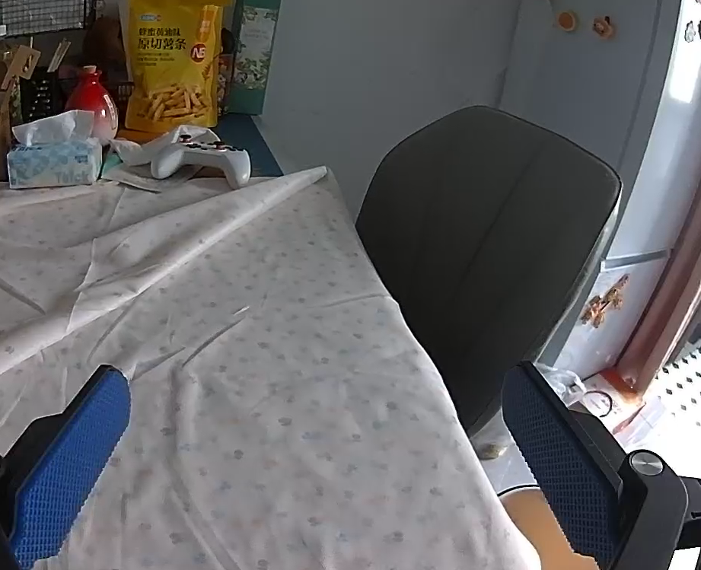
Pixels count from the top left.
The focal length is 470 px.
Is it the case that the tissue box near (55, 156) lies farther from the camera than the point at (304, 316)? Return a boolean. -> True
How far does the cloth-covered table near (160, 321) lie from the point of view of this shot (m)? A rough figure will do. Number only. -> 0.40
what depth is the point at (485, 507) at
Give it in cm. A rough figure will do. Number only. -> 30
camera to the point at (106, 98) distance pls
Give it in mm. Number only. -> 664
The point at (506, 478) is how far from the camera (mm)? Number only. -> 1154
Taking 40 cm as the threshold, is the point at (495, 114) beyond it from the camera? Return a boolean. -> True
